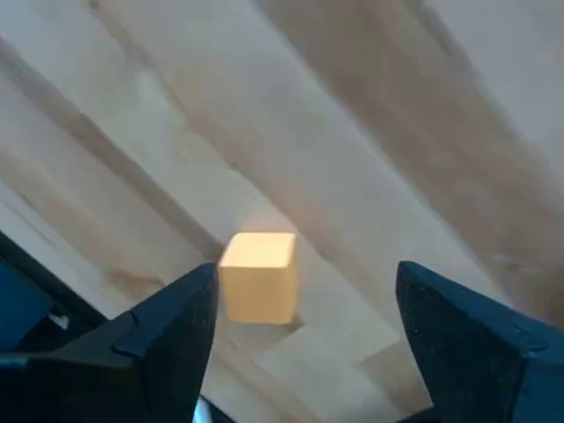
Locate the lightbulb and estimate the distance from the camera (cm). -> I can't see the lightbulb here.
Checking: how far is pixel (502, 373) from pixel (467, 358)? -> roughly 0.9 centimetres
